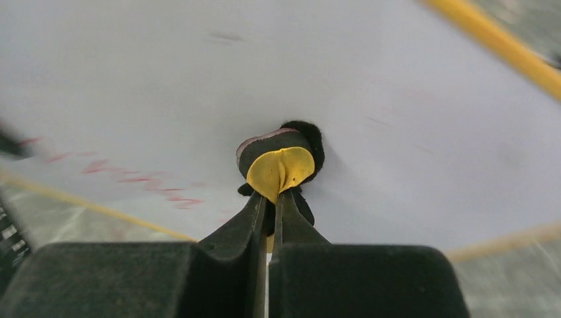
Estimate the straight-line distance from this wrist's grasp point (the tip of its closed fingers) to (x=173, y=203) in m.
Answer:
0.11

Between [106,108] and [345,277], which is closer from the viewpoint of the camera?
[345,277]

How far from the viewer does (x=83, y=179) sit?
0.21m

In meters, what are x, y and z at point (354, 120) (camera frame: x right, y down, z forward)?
(0.031, -0.016, 0.128)

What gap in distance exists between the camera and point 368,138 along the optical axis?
13.4cm

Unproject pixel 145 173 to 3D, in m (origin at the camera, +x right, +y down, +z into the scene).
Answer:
(-0.094, 0.010, 0.192)

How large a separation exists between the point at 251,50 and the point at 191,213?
15.8cm

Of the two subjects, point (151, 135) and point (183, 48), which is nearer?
point (183, 48)

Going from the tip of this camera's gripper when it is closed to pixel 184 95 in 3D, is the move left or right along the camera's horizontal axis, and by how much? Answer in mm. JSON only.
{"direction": "left", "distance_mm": 41}

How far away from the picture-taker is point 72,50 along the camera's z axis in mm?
124

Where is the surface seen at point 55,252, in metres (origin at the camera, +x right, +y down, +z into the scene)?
(-0.027, 0.011, 0.033)

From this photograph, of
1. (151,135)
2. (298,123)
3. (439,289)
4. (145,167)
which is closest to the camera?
(439,289)

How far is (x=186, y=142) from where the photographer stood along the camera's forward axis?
15.9 cm

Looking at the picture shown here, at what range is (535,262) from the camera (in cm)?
34.5

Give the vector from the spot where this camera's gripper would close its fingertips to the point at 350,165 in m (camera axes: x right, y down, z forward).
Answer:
(0.039, -0.015, 0.001)

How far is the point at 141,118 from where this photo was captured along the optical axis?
0.493 ft

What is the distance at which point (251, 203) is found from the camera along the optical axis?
0.381 ft

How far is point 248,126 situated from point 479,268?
0.35m

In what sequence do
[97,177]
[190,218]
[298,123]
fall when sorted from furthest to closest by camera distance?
1. [190,218]
2. [97,177]
3. [298,123]

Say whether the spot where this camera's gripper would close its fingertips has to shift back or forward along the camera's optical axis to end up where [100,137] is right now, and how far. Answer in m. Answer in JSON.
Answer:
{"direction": "forward", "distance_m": 0.021}

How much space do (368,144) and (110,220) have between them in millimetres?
315

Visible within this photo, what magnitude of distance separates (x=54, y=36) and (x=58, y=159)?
114 mm

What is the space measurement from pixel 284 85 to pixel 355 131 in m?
0.04

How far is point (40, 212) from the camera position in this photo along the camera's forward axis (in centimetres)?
32.3

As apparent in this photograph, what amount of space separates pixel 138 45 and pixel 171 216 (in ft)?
0.52

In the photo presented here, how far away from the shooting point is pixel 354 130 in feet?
0.43

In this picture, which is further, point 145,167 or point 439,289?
point 145,167
